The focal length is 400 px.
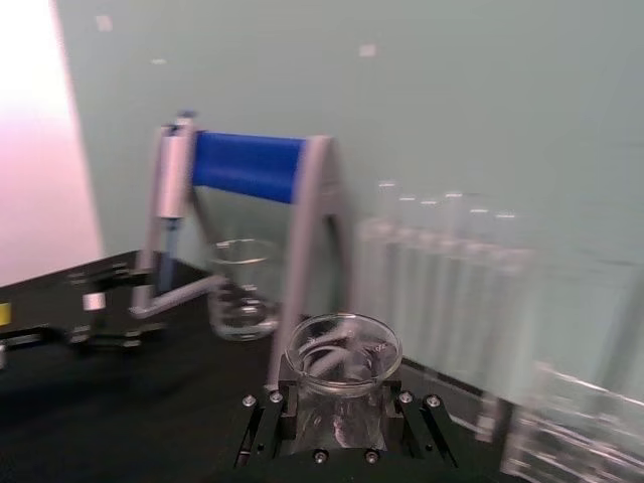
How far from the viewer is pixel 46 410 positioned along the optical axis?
40.6 cm

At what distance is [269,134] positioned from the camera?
55.5cm

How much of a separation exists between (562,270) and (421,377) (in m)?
0.194

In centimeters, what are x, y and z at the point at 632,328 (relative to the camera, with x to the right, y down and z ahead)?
(27.1, 7.5, 33.9)

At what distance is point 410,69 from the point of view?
403 millimetres

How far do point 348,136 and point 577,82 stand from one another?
233 millimetres

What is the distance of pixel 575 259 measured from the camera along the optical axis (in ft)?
1.157

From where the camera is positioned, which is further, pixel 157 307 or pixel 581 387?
pixel 157 307

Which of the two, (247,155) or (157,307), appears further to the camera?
(157,307)

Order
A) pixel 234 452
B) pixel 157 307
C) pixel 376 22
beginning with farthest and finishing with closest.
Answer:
1. pixel 157 307
2. pixel 376 22
3. pixel 234 452

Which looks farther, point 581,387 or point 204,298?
point 204,298

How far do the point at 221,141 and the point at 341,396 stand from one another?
403 millimetres

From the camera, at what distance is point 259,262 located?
19.49 inches

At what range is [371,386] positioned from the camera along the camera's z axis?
0.140 metres

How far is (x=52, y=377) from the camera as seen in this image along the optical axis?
1.485ft

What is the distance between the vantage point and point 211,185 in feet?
1.614

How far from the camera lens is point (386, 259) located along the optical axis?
435 mm

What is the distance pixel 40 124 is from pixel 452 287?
95.1cm

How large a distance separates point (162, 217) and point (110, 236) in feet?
1.975

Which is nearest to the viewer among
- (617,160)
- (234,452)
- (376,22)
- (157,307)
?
(234,452)

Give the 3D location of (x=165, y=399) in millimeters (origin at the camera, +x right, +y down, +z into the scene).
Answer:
(-165, 170, 422)

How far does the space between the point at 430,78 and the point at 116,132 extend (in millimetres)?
702

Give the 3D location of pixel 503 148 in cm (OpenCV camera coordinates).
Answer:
(17.2, -8.7, 36.7)
